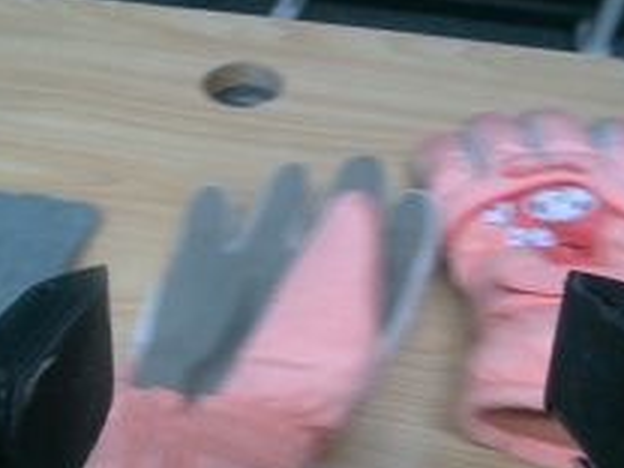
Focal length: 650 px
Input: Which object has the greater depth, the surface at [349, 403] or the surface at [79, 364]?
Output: The surface at [349, 403]
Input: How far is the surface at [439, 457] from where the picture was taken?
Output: About 0.238 metres
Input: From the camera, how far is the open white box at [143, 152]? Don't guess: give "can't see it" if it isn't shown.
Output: can't see it
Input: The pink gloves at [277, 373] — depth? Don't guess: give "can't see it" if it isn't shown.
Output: About 0.209 metres
